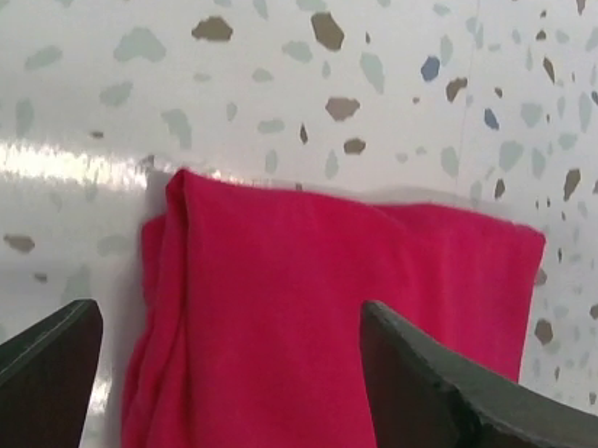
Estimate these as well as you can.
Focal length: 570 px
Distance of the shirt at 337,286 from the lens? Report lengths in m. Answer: about 0.253 m
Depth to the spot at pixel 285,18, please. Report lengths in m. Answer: about 0.264 m
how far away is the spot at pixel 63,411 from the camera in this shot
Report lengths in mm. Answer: about 115 mm
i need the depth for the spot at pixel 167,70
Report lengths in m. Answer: about 0.235 m
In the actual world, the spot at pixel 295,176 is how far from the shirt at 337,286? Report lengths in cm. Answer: about 5.8 cm
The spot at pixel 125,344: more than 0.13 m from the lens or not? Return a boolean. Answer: true
